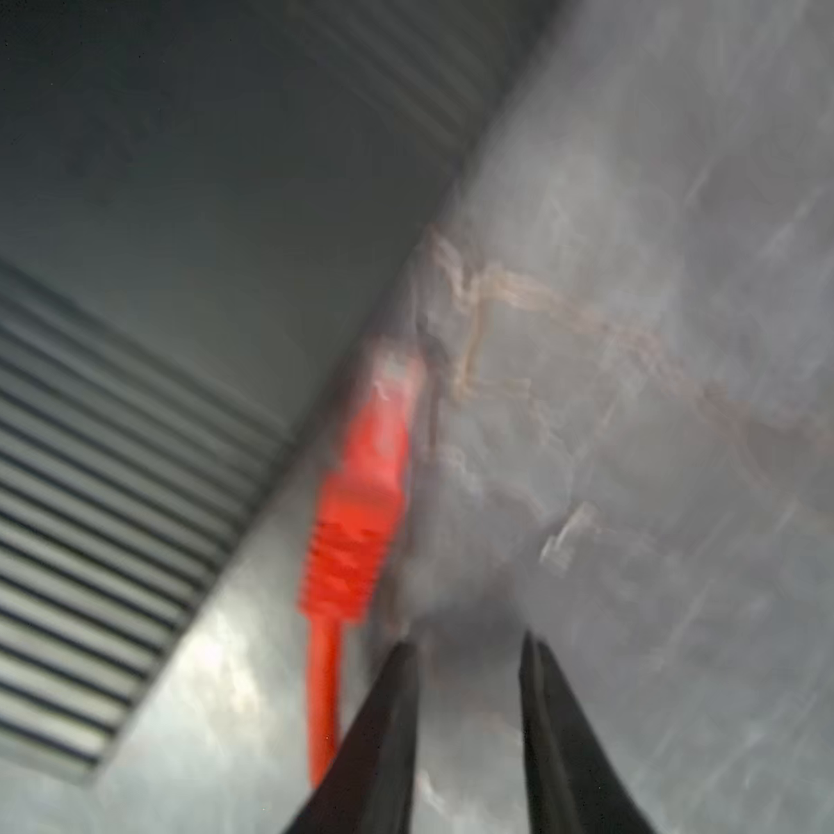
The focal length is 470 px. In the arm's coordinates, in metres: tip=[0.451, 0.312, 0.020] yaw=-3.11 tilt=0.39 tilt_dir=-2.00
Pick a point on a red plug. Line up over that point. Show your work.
Red plug: at (364, 490)
Where the gripper would land: (458, 655)
Offset right in the picture ≈ -0.018 m
Offset up in the picture ≈ 0.036 m
Picture right, in the arm's axes = (cos(yaw), sin(yaw)) = (cos(-3.11), sin(-3.11)) = (-1.000, -0.032)
Picture up, in the arm's axes = (-sin(yaw), cos(yaw)) = (0.032, -1.000)
Move = offset right * picture right + offset up * picture up = -0.018 * (-1.000, -0.032) + 0.036 * (0.032, -1.000) = (0.019, -0.035) m
Goal = tip + move = (0.451, 0.312) + (0.019, -0.035) = (0.470, 0.277) m
Length of the move = sqrt(0.019^2 + (-0.035)^2) = 0.040 m
Lined up before moving (within 0.02 m)? 0.040 >= 0.02, so no
